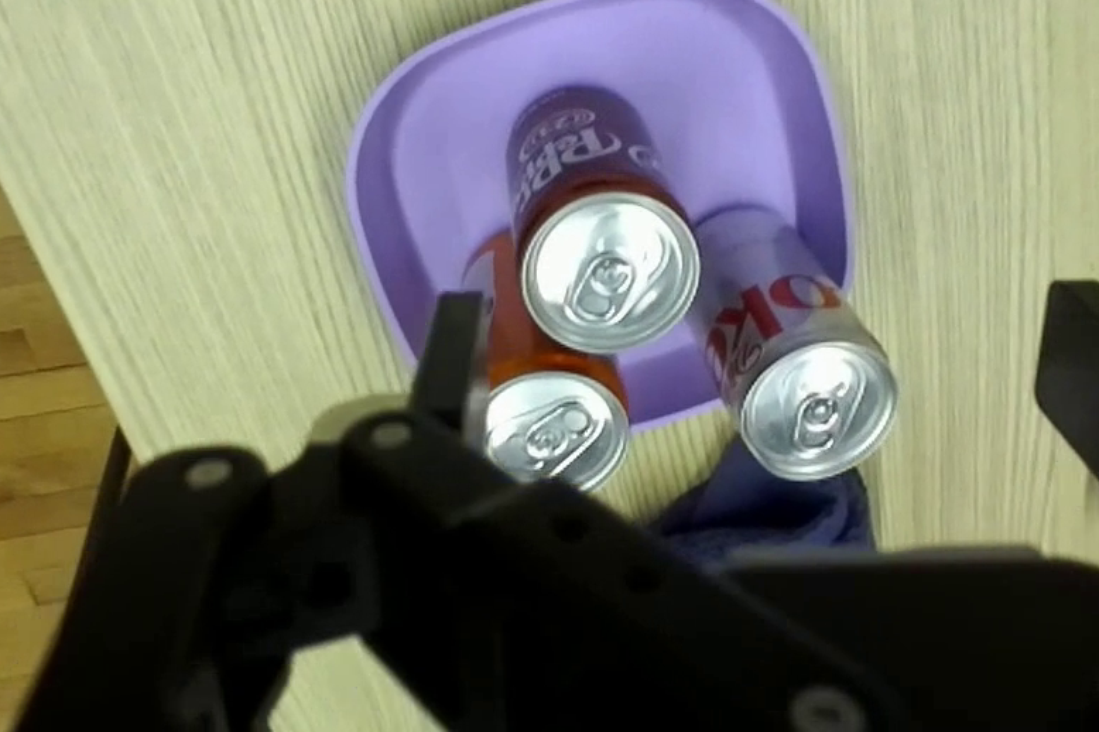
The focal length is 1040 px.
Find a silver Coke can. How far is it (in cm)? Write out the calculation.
Location: (795, 359)
Endpoints: (715, 373), (849, 309)
Apparent size = sqrt((849 - 715)^2 + (373 - 309)^2) = 148 px
Actual size: about 5.0 cm
Distance = focal length * actual size / apparent size = 1040 * 5.0 / 148 = 35.1 cm
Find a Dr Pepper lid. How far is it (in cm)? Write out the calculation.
Location: (608, 246)
Endpoints: (519, 251), (667, 187)
Apparent size = sqrt((667 - 519)^2 + (251 - 187)^2) = 161 px
Actual size: about 4.8 cm
Distance = focal length * actual size / apparent size = 1040 * 4.8 / 161 = 31.0 cm
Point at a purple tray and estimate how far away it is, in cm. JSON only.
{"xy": [670, 37], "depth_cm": 39.0}
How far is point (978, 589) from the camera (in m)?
0.10
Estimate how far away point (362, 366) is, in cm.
44.1
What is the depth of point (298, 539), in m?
0.11
